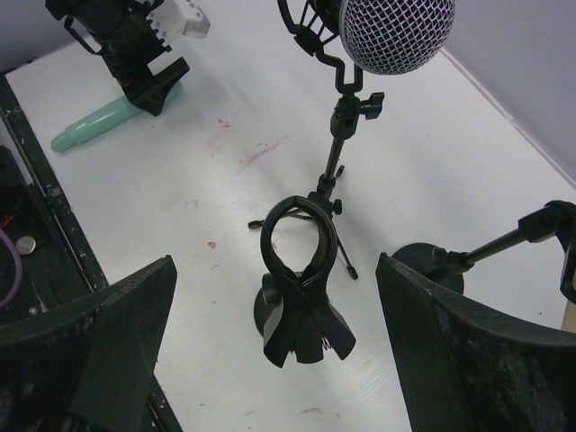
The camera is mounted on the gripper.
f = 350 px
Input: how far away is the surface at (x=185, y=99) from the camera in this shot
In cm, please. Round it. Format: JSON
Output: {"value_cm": 62}
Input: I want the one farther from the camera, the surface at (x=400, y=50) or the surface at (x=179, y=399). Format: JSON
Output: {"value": "surface at (x=179, y=399)"}
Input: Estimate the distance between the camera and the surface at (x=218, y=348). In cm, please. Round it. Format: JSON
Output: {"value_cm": 49}
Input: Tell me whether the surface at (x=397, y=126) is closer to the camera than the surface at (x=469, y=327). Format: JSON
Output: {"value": false}
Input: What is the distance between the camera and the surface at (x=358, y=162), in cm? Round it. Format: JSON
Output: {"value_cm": 59}
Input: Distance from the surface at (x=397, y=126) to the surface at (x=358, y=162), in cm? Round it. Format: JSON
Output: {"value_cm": 10}
